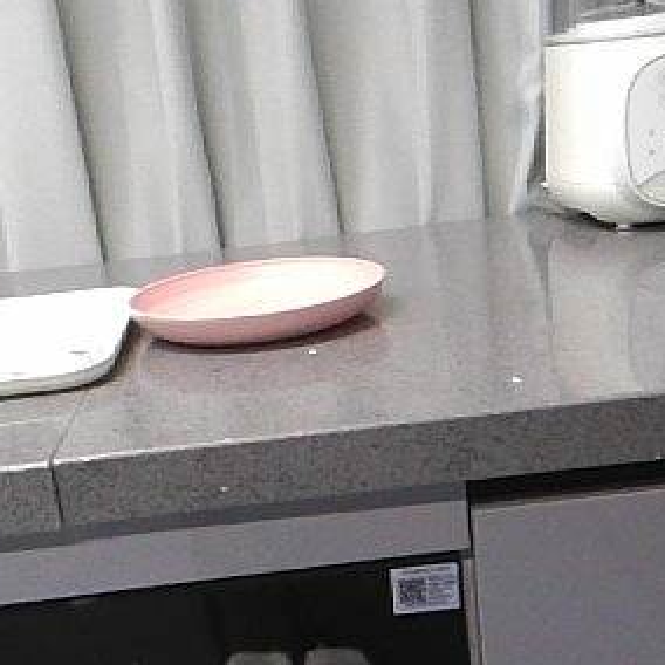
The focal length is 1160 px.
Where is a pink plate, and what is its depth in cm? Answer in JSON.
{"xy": [249, 286], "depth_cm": 98.3}
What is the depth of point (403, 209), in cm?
126.0
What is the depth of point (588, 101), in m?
1.034
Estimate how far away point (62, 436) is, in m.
0.698
